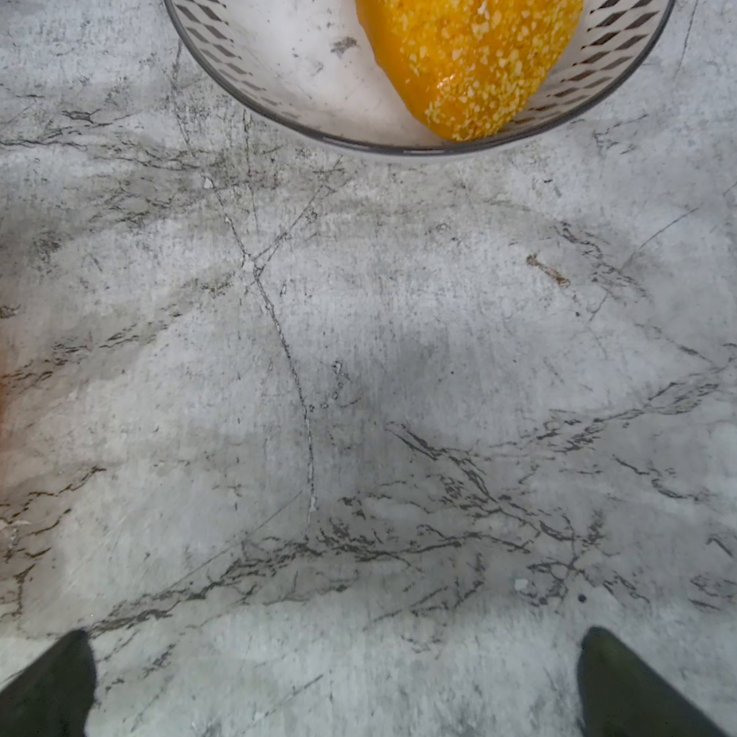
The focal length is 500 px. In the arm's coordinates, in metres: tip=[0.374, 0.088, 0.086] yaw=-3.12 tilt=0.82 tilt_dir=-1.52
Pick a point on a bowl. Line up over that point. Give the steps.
Bowl: pixel (259, 3)
Where the gripper would land: (345, 629)
Error right in the image: about -0.042 m
Error up in the image: about 0.249 m
Image right, in the arm's axes = (cos(yaw), sin(yaw)) = (cos(-3.12), sin(-3.12)) = (-1.000, -0.022)
Image up, in the arm's axes = (-sin(yaw), cos(yaw)) = (0.022, -1.000)
Move = error right * image right + error up * image up = -0.042 * (-1.000, -0.022) + 0.249 * (0.022, -1.000) = (0.047, -0.248) m
Target = tip + move = (0.374, 0.088) + (0.047, -0.248) = (0.421, -0.160) m
Length of the move = sqrt(0.047^2 + (-0.248)^2) = 0.252 m
Lined up to begin with (within 0.02 m)? 0.252 >= 0.02, so no
